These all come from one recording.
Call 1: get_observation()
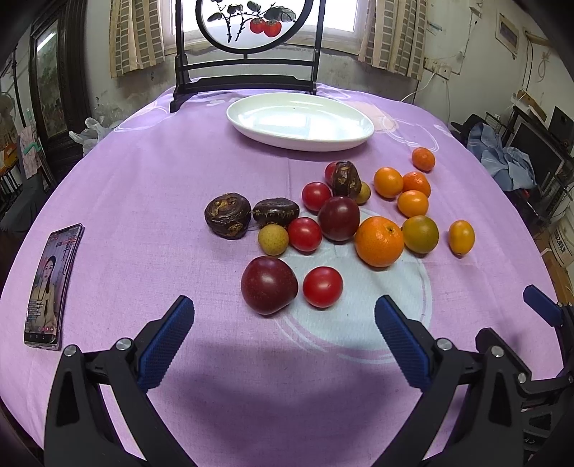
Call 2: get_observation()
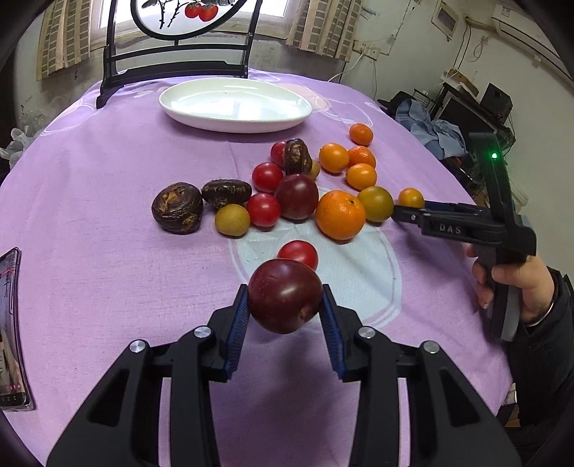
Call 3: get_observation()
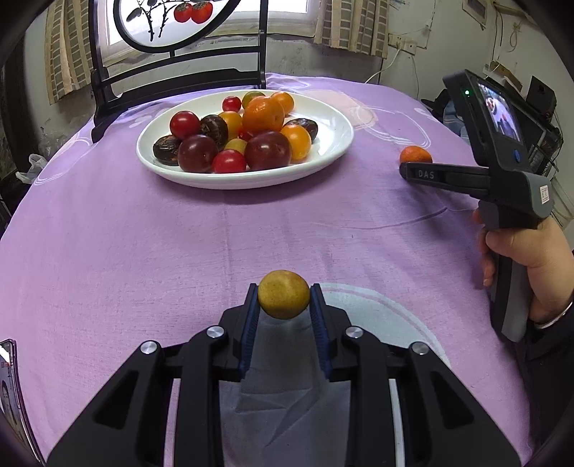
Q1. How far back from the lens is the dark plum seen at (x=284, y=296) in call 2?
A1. 0.099 metres.

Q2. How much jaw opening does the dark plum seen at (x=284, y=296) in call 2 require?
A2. 0.038 metres.

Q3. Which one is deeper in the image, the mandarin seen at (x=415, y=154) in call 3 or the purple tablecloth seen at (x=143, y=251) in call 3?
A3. The mandarin.

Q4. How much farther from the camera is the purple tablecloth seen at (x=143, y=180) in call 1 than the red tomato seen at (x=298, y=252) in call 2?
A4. 0.095 metres.

